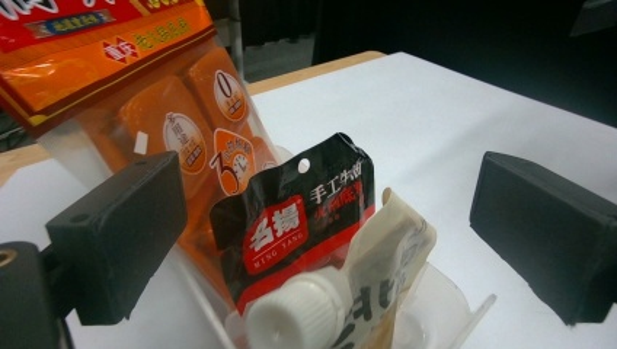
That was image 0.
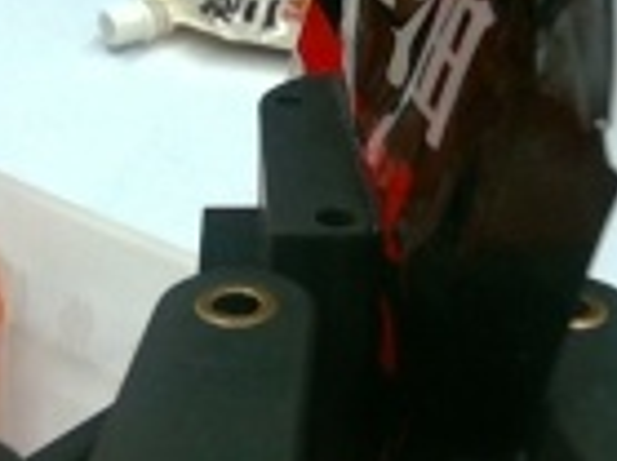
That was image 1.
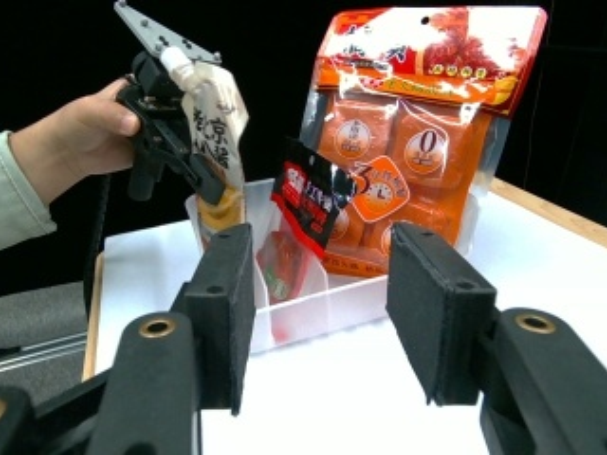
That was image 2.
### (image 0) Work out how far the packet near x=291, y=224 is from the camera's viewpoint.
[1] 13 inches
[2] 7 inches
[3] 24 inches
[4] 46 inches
2

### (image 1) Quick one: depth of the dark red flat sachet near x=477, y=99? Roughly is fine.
3 inches

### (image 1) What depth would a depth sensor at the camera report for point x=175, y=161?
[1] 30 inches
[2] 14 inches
2

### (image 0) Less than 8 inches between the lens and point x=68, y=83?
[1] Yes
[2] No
1

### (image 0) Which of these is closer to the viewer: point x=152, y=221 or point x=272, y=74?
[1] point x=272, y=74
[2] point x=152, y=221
2

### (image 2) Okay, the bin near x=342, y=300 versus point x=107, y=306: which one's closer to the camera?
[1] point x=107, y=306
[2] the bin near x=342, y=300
2

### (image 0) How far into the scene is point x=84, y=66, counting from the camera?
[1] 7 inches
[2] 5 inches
2

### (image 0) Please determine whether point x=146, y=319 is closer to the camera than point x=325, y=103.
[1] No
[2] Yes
2

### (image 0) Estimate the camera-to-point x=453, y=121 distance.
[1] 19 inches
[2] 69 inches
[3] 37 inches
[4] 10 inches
1

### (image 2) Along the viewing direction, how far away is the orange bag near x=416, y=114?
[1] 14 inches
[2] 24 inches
1

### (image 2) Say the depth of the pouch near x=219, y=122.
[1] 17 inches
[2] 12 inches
2

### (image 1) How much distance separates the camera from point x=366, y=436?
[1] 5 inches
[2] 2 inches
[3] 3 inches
3

